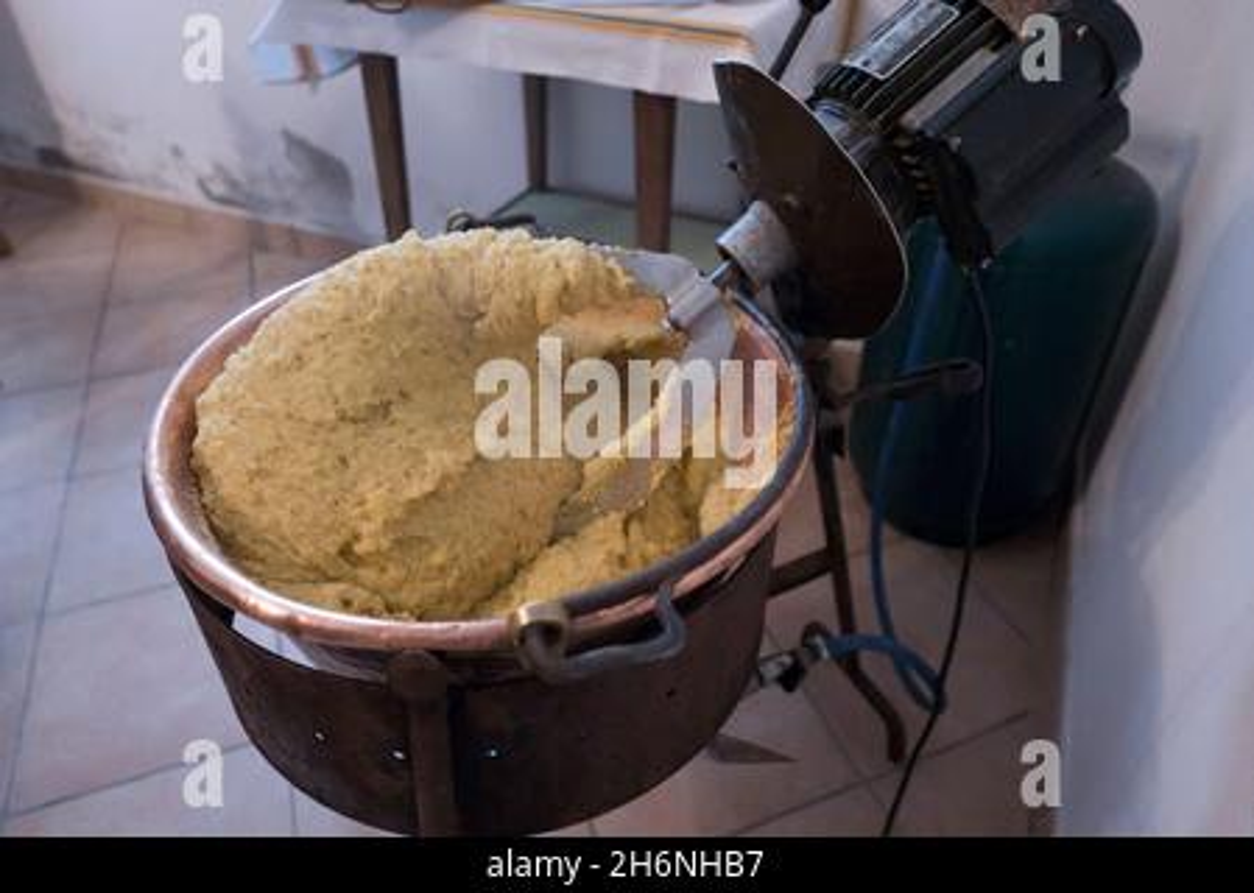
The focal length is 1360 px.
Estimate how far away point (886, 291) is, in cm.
94.4
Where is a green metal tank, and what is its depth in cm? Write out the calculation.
Location: (1029, 353)
Edge pixels: (895, 526), (1132, 171)
Apparent size = √((1132 − 895)² + (526 − 171)²) = 427 px
Physical size ≈ 47.6 cm
Depth = focal length × physical size / apparent size = 1360 × 47.6 / 427 = 151.6 cm
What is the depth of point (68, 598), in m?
1.698
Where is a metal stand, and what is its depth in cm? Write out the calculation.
Location: (833, 551)
Edge pixels: (805, 361), (889, 757)
Apparent size = √((889 − 805)² + (757 − 361)²) = 405 px
Physical size ≈ 40.3 cm
Depth = focal length × physical size / apparent size = 1360 × 40.3 / 405 = 135.3 cm
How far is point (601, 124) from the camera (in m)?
2.003
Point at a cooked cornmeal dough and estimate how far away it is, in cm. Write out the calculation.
Location: (400, 433)
Edge pixels: (194, 467), (713, 461)
Apparent size = √((713 − 194)² + (467 − 461)²) = 519 px
Physical size ≈ 36.7 cm
Depth = focal length × physical size / apparent size = 1360 × 36.7 / 519 = 96.2 cm
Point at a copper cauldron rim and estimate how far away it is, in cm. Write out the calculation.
Location: (428, 632)
Edge pixels: (149, 509), (763, 531)
Apparent size = √((763 − 149)² + (531 − 509)²) = 614 px
Physical size ≈ 39.2 cm
Depth = focal length × physical size / apparent size = 1360 × 39.2 / 614 = 86.8 cm
